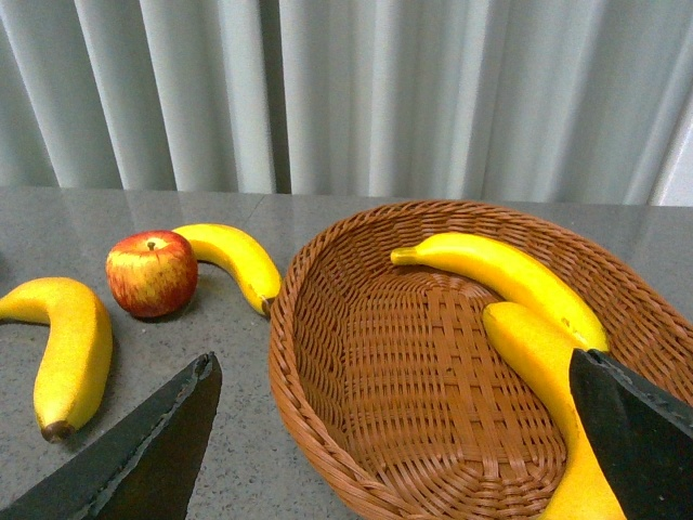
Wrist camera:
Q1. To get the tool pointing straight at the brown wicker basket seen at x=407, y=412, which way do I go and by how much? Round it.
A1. You'd go 1 inch right and 6 inches down.

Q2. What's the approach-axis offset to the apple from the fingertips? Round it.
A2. Estimated 9 inches.

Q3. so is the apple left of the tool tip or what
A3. yes

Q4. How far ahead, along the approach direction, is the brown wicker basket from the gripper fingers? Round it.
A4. 5 inches more.

